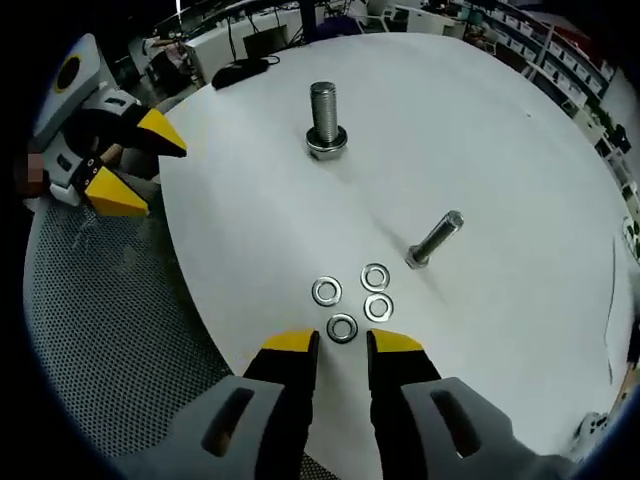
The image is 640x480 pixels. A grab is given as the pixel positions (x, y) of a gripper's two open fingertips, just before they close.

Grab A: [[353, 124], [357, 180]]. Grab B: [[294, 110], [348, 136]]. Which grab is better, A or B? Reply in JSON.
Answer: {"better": "B", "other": "misses"}

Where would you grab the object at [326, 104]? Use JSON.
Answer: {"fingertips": [[299, 123], [351, 121]]}

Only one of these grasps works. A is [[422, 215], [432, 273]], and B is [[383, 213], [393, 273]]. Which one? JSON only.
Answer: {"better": "A", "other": "misses"}

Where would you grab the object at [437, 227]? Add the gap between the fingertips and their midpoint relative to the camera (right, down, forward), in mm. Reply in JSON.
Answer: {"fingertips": [[415, 222], [451, 261]], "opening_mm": 32, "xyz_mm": [58, 2, 112]}

